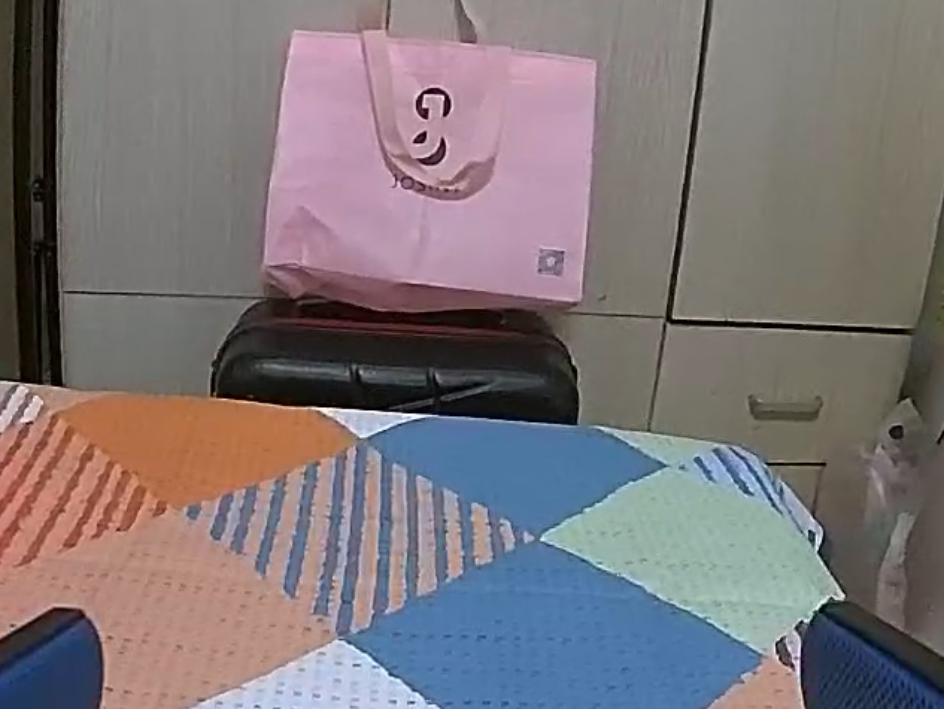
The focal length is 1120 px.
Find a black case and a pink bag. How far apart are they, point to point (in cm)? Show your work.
Black case: pixel (291, 350), depth ≈ 107.7 cm
Pink bag: pixel (431, 173), depth ≈ 109.0 cm
Difference in the image plane ≈ 22.1 cm
Depth difference = 109.0 − 107.7 = 1.3 cm
Distance = √(difference in the image plane² + depth difference²) = √(22.1² + 1.3²) = 22.1 cm
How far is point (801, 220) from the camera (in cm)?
128.6
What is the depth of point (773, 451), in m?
1.40
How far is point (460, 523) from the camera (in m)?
0.51
